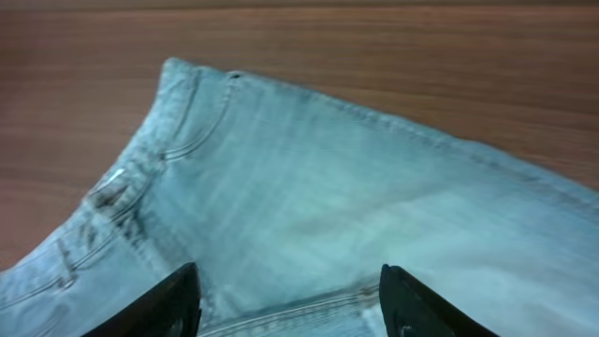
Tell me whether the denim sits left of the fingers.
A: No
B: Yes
B: Yes
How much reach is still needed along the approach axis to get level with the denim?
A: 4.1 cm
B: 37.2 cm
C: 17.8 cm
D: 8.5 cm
C: 17.8 cm
